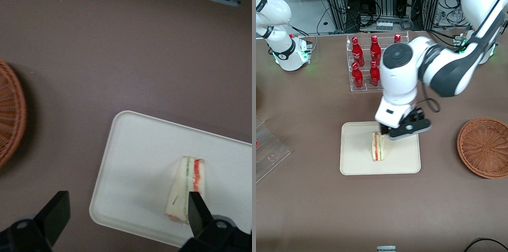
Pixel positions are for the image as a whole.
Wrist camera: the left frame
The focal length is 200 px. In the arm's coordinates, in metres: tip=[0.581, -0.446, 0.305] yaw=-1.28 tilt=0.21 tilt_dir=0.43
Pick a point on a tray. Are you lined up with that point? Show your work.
Tray: at (134, 157)
Spot straight below the gripper: (143, 157)
Gap right in the picture ≈ -0.022 m
Gap up in the picture ≈ -0.001 m
Picture right, in the arm's axes = (cos(yaw), sin(yaw)) = (cos(-1.28), sin(-1.28)) = (0.287, -0.958)
Picture up, in the arm's axes = (-sin(yaw), cos(yaw)) = (0.958, 0.287)
Move = gap right × picture right + gap up × picture up = -0.022 × (0.287, -0.958) + (-0.001) × (0.958, 0.287) = (-0.007, 0.021) m
New position = tip + move = (0.581, -0.446) + (-0.007, 0.021) = (0.574, -0.425) m
Distance to move = √((-0.007)² + 0.021²) = 0.022 m
Lined up (within 0.02 m)? 0.022 ≥ 0.02, so no
